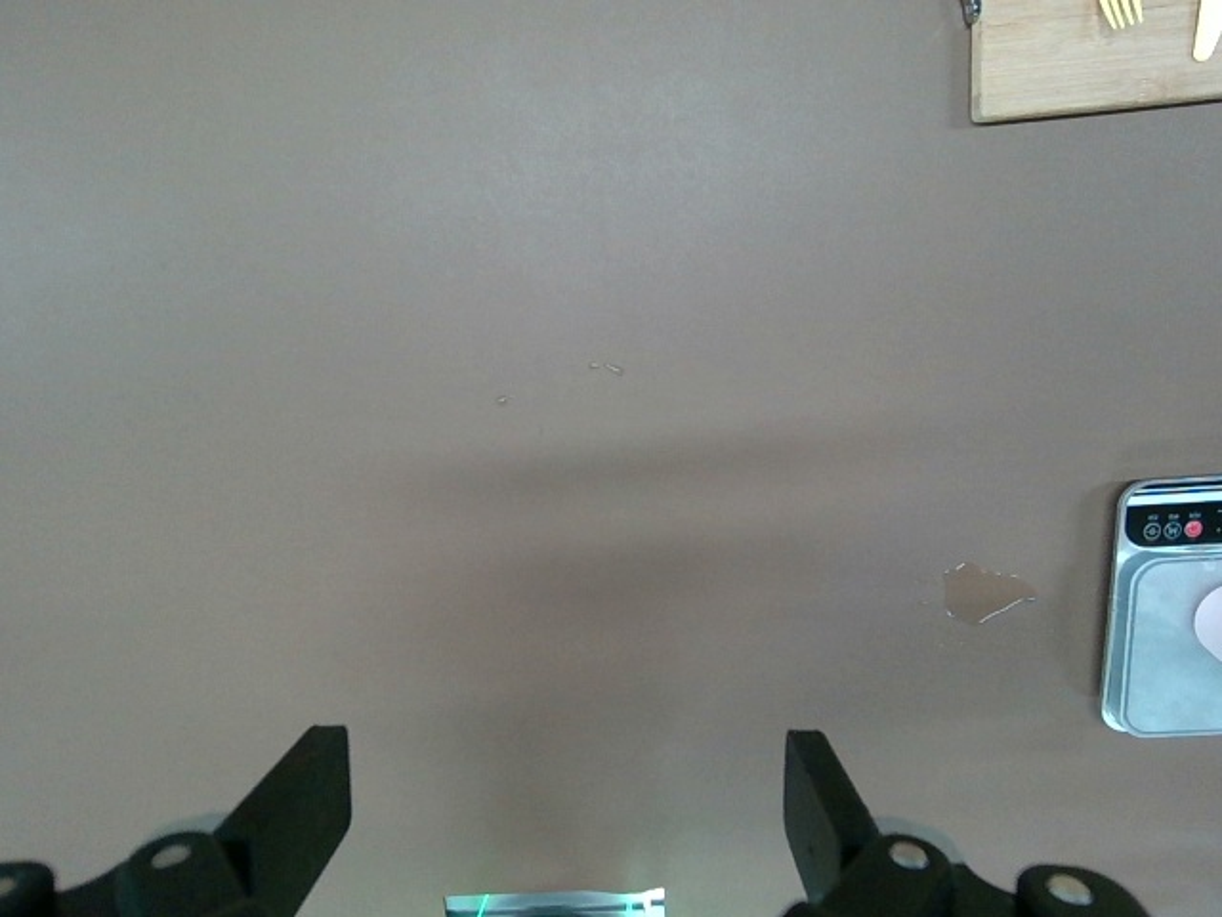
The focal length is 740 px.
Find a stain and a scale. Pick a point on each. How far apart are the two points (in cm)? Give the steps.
Stain: pixel (982, 593), depth ≈ 57.1 cm
Scale: pixel (1165, 606), depth ≈ 53.3 cm
Gap across the image ≈ 11.6 cm
Depth gap = 57.1 − 53.3 = 3.8 cm
Distance = √(gap across the image² + depth gap²) = √(11.6² + 3.8²) = 12.2 cm
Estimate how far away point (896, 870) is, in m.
0.100
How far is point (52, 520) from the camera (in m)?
0.578
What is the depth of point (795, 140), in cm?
49.7
